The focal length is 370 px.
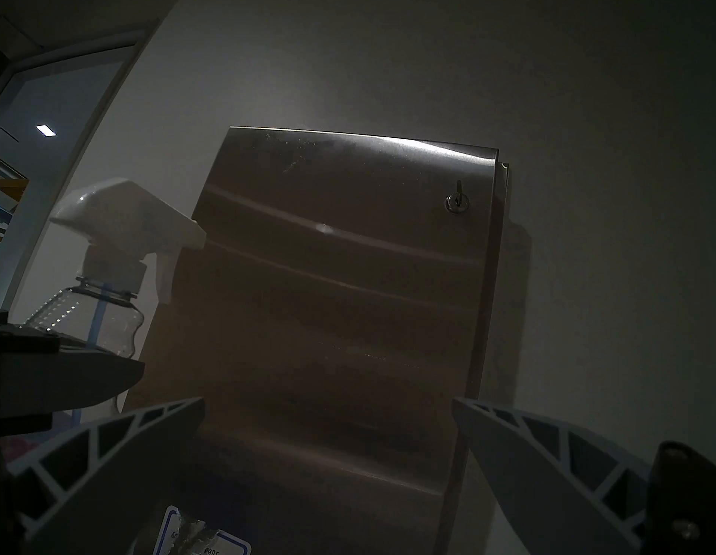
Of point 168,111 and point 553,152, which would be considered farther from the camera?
point 168,111

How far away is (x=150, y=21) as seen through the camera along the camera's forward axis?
1103 millimetres

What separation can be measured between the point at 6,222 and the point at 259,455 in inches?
176.41

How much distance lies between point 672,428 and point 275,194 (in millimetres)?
460

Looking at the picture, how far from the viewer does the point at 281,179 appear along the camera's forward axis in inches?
15.03

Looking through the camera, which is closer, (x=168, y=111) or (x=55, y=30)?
(x=168, y=111)

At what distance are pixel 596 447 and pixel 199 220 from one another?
390mm

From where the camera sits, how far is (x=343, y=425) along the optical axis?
288 millimetres

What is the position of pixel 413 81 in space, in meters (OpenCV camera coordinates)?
(0.076, -0.263, 0.485)

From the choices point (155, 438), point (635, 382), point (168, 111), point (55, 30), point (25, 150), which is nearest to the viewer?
point (155, 438)

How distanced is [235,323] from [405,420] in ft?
0.58

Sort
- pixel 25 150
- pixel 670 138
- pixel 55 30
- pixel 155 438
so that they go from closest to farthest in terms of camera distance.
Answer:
pixel 155 438, pixel 670 138, pixel 55 30, pixel 25 150

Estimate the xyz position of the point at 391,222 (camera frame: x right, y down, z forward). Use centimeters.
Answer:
(3.2, -5.2, 34.9)

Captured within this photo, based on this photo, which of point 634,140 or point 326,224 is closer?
point 326,224

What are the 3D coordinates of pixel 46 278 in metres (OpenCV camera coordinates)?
(-0.439, -0.004, 0.444)

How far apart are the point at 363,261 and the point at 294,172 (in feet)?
0.42

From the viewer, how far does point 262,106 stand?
0.50 meters

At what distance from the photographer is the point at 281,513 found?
0.27 m

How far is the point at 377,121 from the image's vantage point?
1.531ft

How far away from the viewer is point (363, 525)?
10.18 inches

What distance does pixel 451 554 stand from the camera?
28.9cm

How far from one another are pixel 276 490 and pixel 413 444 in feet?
0.39

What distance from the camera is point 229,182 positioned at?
0.39 metres
